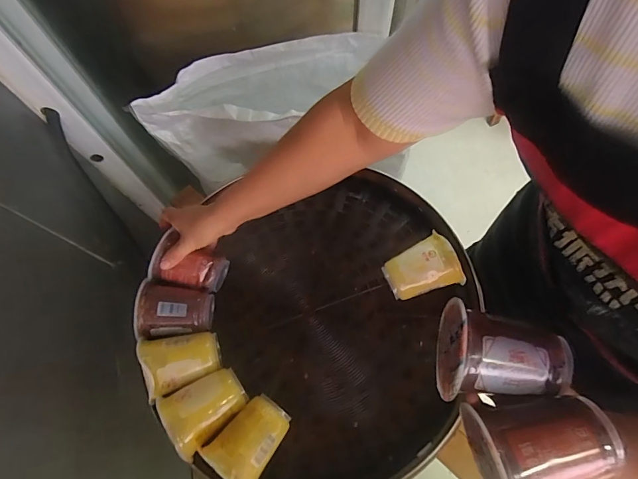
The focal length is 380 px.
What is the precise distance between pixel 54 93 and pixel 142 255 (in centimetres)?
37.5

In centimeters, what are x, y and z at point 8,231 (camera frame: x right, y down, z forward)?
(-41.8, -1.1, 50.9)

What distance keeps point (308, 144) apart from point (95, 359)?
1.740 feet

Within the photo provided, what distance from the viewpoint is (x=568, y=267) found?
33.6 cm

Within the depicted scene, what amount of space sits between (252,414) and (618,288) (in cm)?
40.9

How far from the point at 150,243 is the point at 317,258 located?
500mm

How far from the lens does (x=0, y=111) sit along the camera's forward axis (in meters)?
0.59

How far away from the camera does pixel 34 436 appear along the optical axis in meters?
0.48

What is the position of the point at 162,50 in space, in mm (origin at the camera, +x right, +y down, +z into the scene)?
(-291, -350, 701)

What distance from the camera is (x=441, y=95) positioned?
0.905 ft

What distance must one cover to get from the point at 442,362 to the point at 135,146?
2.470 ft

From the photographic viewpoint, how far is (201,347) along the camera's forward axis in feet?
1.72

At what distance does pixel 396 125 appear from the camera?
1.055 feet

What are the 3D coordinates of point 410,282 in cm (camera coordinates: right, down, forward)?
(13.2, 6.2, 54.4)

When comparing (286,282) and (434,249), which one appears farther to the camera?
(286,282)

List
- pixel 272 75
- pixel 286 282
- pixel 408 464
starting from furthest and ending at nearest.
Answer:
pixel 272 75 > pixel 286 282 > pixel 408 464

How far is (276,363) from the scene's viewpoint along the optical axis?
1.844 feet

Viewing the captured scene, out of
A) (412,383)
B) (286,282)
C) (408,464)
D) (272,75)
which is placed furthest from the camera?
(272,75)

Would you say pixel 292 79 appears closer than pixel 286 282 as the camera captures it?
No

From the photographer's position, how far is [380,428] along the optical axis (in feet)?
1.70

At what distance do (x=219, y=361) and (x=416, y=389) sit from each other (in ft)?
0.92

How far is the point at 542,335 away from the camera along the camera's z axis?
12.82 inches

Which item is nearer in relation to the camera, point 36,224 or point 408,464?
point 408,464
